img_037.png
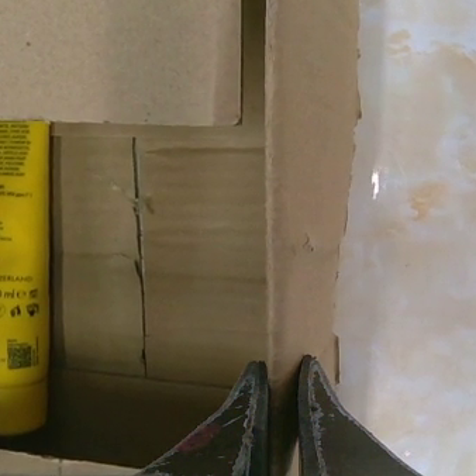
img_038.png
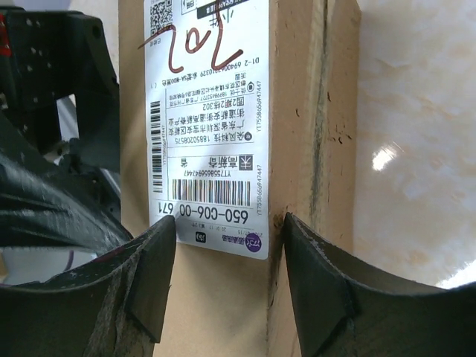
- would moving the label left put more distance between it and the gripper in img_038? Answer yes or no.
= yes
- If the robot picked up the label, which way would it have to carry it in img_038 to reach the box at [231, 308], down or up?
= down
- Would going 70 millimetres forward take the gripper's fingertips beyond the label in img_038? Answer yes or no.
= yes
